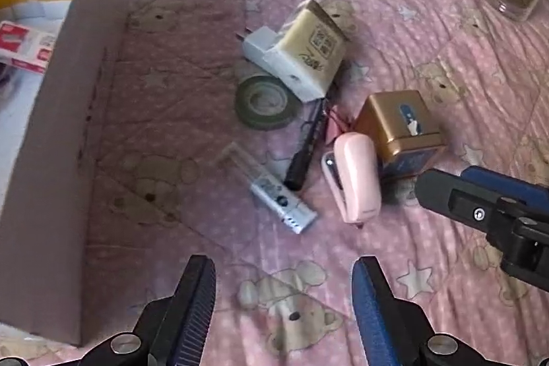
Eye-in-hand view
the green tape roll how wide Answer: 5.1 centimetres
